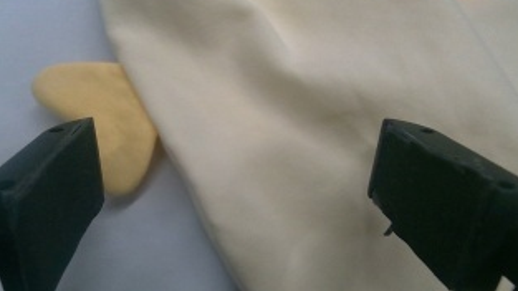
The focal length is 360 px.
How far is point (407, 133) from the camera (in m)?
0.089
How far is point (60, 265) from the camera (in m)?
0.080
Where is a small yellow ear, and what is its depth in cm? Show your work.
Position in the image: (105, 124)
Opposite edges: (64, 63), (146, 172)
Size in the image = sqrt((146 - 64)**2 + (172 - 63)**2) = 136 px
Real size ~ 4.1 cm
Distance = focal length * real size / size in the image = 360 * 4.1 / 136 = 10.9 cm
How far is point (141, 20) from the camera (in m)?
0.118
